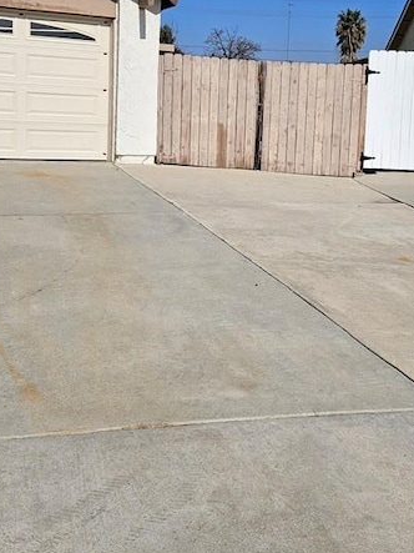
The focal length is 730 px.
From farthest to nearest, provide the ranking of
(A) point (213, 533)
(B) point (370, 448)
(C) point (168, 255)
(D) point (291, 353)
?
(C) point (168, 255) → (D) point (291, 353) → (B) point (370, 448) → (A) point (213, 533)

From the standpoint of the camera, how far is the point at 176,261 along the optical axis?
589cm

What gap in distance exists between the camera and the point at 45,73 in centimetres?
1114

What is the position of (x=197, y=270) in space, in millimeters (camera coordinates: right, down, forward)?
(-68, -55, 5675)

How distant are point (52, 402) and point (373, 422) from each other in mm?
1460

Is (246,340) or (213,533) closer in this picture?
(213,533)

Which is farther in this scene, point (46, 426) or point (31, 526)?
point (46, 426)

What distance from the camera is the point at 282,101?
11457 mm

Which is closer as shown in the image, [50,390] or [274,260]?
[50,390]

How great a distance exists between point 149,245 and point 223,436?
11.0 feet

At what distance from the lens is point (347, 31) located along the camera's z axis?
148ft

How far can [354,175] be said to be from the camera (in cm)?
1174

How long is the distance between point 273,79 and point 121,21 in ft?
8.37

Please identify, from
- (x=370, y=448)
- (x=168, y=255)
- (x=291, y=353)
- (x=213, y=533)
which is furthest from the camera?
(x=168, y=255)

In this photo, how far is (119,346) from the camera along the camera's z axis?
13.6 feet

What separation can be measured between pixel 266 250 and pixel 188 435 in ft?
11.1

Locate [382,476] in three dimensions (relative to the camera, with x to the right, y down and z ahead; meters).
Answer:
(0.69, 0.77, 2.93)

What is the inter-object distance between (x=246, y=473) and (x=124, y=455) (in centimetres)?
50

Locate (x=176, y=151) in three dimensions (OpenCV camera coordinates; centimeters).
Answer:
(-50, -202, 1172)

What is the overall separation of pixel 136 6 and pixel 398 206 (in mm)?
5302

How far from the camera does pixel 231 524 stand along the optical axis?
2618 millimetres

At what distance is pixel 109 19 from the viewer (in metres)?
11.1

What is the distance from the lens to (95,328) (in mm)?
4407
